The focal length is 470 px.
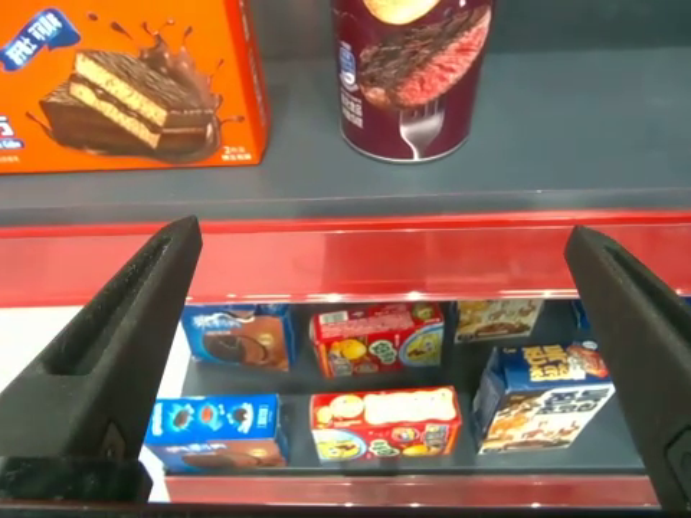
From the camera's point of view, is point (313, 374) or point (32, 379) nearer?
point (32, 379)

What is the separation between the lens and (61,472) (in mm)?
64

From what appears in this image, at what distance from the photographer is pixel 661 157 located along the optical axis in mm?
220

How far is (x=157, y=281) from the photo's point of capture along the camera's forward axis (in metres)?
0.099

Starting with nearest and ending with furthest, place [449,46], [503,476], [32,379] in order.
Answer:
[32,379]
[449,46]
[503,476]

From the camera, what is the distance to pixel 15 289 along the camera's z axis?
0.711ft

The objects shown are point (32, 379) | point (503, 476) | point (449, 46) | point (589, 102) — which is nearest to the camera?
point (32, 379)

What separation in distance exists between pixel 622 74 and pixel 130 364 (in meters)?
0.290

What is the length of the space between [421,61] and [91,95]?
14.3cm

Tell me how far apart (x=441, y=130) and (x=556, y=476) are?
1.444ft

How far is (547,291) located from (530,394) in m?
0.253

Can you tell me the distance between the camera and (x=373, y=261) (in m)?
0.207

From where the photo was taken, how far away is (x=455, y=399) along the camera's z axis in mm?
481

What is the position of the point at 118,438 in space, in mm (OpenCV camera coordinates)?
(-39, 31, 81)

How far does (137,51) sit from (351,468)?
0.453m

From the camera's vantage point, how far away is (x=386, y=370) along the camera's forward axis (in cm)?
58.3

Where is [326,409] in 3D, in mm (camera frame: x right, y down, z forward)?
(-20, 154, 480)

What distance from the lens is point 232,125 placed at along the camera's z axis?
0.215 m

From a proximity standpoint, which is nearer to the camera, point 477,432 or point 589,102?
point 589,102

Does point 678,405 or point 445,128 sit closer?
point 678,405

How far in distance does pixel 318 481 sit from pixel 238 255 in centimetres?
38.3

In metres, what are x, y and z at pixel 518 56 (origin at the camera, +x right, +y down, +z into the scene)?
(0.102, -0.119, 0.277)

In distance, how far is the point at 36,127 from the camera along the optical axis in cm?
21.6
